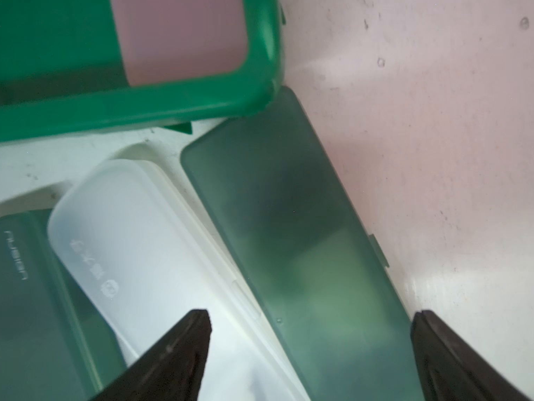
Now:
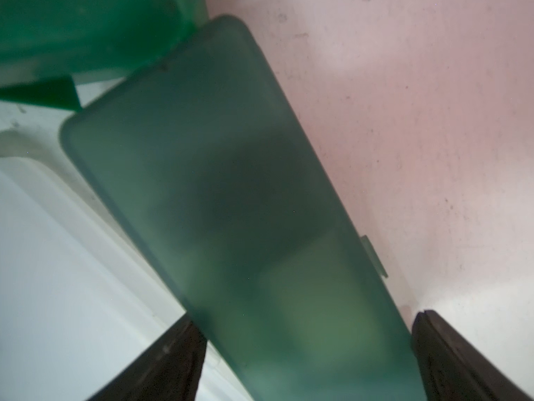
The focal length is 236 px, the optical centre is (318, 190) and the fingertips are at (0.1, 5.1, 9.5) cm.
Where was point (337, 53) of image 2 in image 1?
[359, 100]
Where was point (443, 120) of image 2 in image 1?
[438, 151]
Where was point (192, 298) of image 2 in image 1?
[246, 266]
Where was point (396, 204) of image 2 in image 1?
[400, 212]
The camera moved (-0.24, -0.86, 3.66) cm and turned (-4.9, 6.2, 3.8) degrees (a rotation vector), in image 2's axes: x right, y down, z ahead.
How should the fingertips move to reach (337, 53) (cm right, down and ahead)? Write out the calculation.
In image 1: (359, 100)
Lens distortion: small
With the camera's turn undone = (359, 100) rotated by (4.9, -6.2, -3.8) degrees = (327, 75)
Parallax in y = 75 - 53 = 22 px
Pixels from centre = 75 - 190 = -115 px
Depth = (focal length × move down - pixels from centre × move ahead) / parallax = (236 × (-0.86) - (-115) × 3.66) / 22 = (-202.96 - (-420.9)) / 22 = 217.94 / 22 = 9.9 cm
Right of the camera ≈ 0.8 cm
Down from the camera ≈ -5.4 cm
From the fingertips = (right, down, depth) - fingertips = (0.8, -5.4, 9.9) - (0.1, 5.1, 9.5) = (0.7, -10.5, 0.4) cm
Between the fingers? no
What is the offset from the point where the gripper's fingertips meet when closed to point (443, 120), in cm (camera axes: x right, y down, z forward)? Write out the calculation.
In image 1: (438, 151)
Lens distortion: small
With the camera's turn undone = (438, 151) rotated by (4.9, -6.2, -3.8) degrees = (406, 125)
Parallax in x = 406 - 443 = -37 px
Pixels from centre = 406 - 318 = 88 px
Depth = (focal length × move right - pixels from centre × move ahead) / parallax = (236 × (-0.24) - 88 × 3.66) / (-37) = (-56.64 - 322.08) / (-37) = -378.72 / (-37) = 10.2 cm
Right of the camera ≈ 5.4 cm
Down from the camera ≈ -2.8 cm
From the fingertips = (right, down, depth) - fingertips = (5.4, -2.8, 10.2) - (0.1, 5.1, 9.5) = (5.3, -7.9, 0.7) cm
Between the fingers? no
